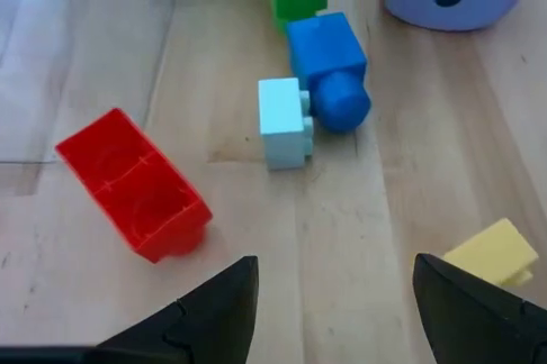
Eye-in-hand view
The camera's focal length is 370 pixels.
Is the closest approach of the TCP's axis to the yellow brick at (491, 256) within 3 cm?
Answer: no
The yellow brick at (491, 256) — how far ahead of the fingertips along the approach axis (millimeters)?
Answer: Looking down the gripper's axis, the fingertips are behind the yellow brick at (491, 256) by 25 mm.
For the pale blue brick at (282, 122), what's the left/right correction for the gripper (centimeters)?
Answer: The side offset from the fingertips to the pale blue brick at (282, 122) works out to 2.1 cm left.
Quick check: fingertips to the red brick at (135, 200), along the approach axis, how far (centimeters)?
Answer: The forward distance from the fingertips along the tool axis to the red brick at (135, 200) is 4.7 cm.
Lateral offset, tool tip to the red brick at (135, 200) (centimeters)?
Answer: The lateral offset of the red brick at (135, 200) from the gripper fingertips is 8.2 cm left.
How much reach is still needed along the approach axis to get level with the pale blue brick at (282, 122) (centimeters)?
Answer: Counting only the direction the gripper points, the pale blue brick at (282, 122) is ahead of the jaw tips by 6.9 cm.
